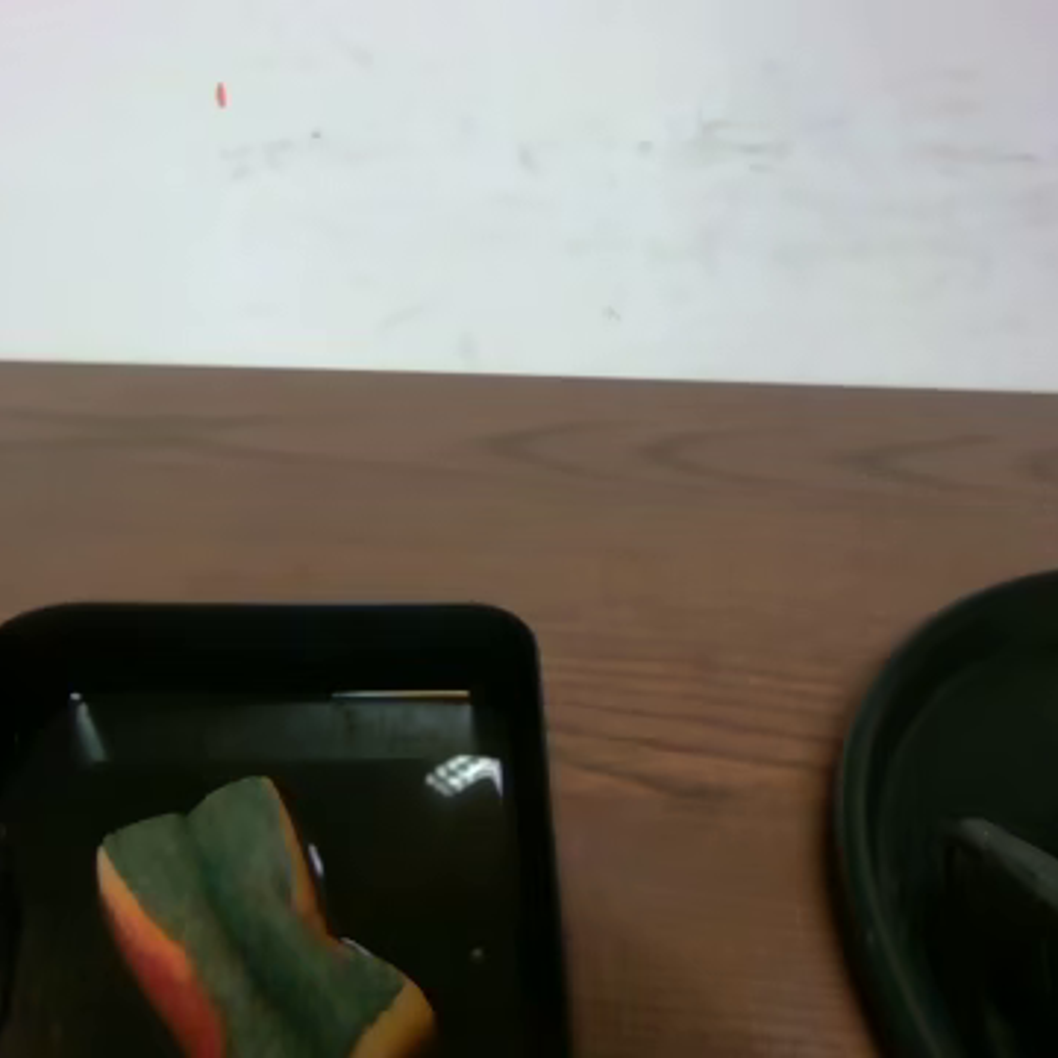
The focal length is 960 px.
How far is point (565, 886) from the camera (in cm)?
28.6
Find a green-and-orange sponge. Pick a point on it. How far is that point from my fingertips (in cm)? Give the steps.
Where the fingertips would meet: at (464, 868), depth ~ 9.5 cm
Green-and-orange sponge: at (263, 988), depth ~ 22.3 cm
Ahead = object depth - fingertip depth = 22.3 - 9.5 = 12.8 cm
Right of the fingertips ~ -4.9 cm
Down from the fingertips ~ 7.4 cm
Straight-line distance = sqrt(ahead**2 + right**2 + down**2) = sqrt(12.8**2 + (-4.9)**2 + 7.4**2) = 15.6 cm
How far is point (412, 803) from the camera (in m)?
0.308
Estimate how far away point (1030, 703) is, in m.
0.345
